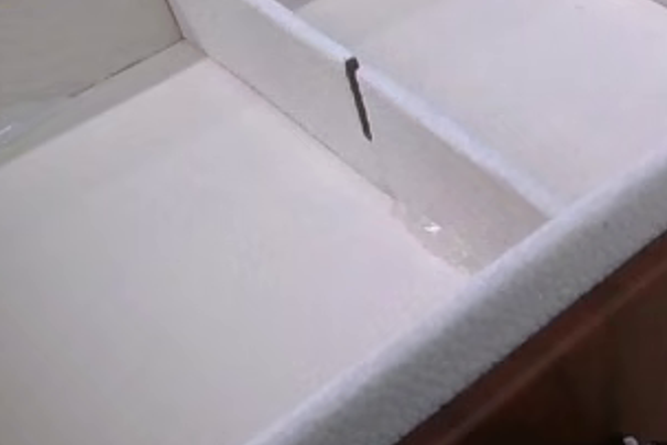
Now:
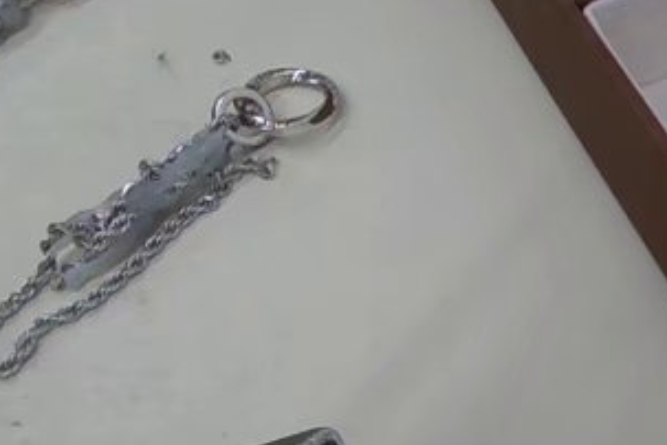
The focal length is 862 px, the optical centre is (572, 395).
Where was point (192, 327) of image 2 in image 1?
out of view
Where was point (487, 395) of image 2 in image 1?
out of view
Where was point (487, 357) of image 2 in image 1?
out of view
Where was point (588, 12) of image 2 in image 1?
out of view
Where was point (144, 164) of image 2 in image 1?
out of view
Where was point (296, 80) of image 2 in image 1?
out of view
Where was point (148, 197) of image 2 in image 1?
out of view
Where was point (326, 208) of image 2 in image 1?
out of view
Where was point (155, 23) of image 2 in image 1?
out of view
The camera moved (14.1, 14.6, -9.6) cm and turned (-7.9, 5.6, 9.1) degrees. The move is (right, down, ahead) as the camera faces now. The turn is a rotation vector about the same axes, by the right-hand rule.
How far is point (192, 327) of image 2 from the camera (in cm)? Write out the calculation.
Match in image 1: out of view, so can't triangulate
Depth by eye ~ 15.2 cm
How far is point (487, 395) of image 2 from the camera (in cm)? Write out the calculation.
Match in image 1: out of view, so can't triangulate
Depth by eye ~ 14.4 cm
